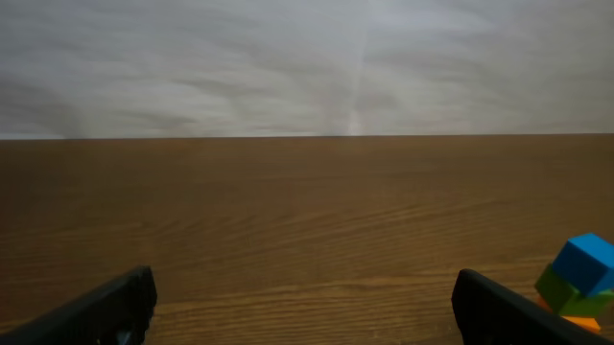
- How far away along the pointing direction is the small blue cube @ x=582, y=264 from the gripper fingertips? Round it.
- about 11 centimeters
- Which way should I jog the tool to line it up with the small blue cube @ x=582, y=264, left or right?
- right
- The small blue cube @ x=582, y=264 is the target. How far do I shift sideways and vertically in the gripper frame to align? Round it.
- right: 21 centimeters / down: 9 centimeters
